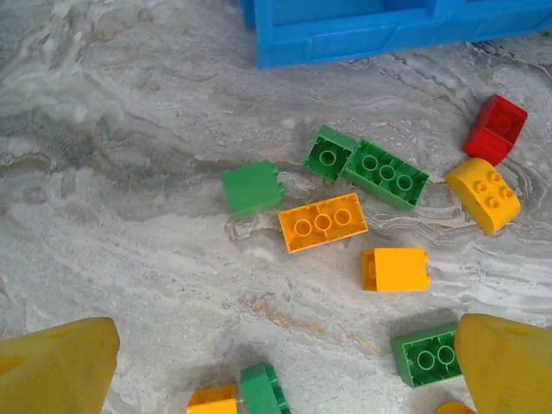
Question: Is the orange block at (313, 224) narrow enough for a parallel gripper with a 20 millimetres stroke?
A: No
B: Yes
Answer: A

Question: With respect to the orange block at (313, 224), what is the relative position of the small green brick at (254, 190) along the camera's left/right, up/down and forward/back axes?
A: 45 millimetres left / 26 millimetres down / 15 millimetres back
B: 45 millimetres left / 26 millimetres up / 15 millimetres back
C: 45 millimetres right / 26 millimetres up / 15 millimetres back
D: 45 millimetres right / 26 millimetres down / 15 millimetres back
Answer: B

